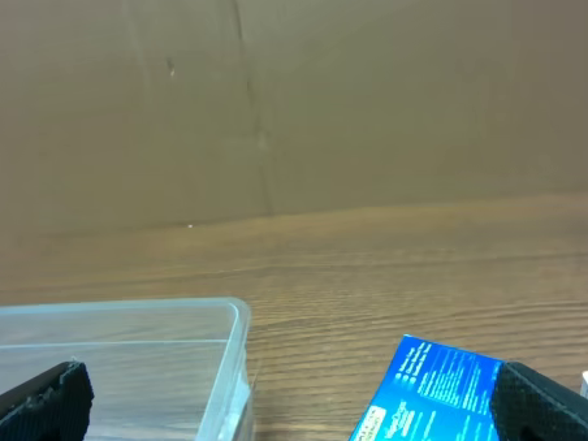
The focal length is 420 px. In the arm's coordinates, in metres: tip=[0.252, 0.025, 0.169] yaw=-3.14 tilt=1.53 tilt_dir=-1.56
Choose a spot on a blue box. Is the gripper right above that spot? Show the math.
Blue box: at (426, 427)
Where the gripper would land: below the picture
Gap right in the picture ~ 0.060 m
Gap up in the picture ~ 0.103 m
Picture right, in the arm's axes = (cos(yaw), sin(yaw)) = (cos(-3.14), sin(-3.14)) = (-1.000, -0.002)
Picture up, in the arm's axes = (-sin(yaw), cos(yaw)) = (0.002, -1.000)
Move = gap right * picture right + gap up * picture up = 0.060 * (-1.000, -0.002) + 0.103 * (0.002, -1.000) = (-0.060, -0.103) m
Target = tip + move = (0.252, 0.025) + (-0.060, -0.103) = (0.192, -0.078) m
Distance to move = sqrt((-0.060)**2 + (-0.103)**2) = 0.119 m
Lined up (within 0.02 m)? 0.119 >= 0.02, so no
